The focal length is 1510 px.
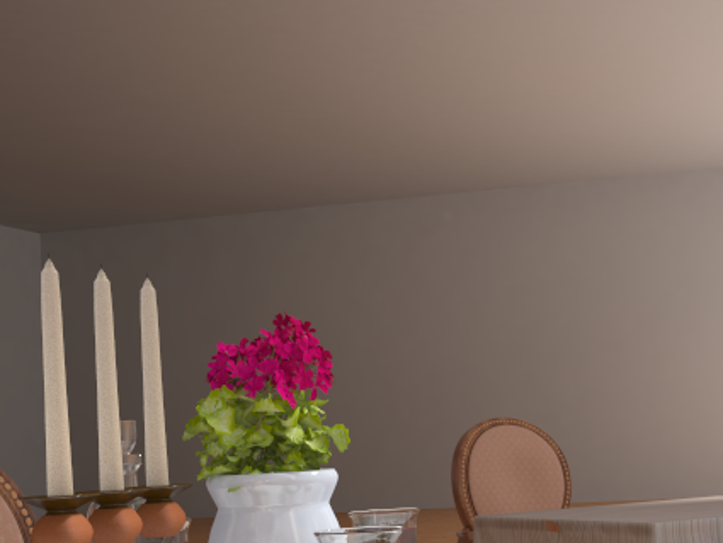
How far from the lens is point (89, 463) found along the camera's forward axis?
68.3ft

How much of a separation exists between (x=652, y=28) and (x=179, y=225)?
10.1 m

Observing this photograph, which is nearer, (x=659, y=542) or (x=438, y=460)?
(x=659, y=542)

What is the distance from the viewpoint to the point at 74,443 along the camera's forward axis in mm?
20927

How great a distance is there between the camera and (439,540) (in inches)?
510

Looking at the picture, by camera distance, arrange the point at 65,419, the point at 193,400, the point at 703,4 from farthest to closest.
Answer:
the point at 193,400
the point at 703,4
the point at 65,419

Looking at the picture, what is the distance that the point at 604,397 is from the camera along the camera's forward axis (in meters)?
18.5

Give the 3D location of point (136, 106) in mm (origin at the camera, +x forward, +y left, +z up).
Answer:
(13947, 1993, 1458)

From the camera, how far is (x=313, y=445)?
3.78 ft

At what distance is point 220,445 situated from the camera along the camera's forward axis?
3.77ft

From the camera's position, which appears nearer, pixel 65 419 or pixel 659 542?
pixel 65 419

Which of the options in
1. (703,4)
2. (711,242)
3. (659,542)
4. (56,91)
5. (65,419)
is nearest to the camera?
(65,419)

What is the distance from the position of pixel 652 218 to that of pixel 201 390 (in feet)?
21.0

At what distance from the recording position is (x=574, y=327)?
1869cm

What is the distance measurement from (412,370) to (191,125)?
18.8 feet

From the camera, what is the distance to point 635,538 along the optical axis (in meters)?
3.12

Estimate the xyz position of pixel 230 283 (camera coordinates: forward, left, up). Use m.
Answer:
(20.35, 1.73, -0.17)

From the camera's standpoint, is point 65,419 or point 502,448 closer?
point 65,419

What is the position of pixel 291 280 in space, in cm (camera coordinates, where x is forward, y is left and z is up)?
(2004, 90, -12)

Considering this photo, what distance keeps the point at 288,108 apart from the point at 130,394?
7.61 m

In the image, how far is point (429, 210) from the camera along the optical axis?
1948 centimetres

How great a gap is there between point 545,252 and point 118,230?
5959mm

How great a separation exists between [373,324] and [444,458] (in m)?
1.98
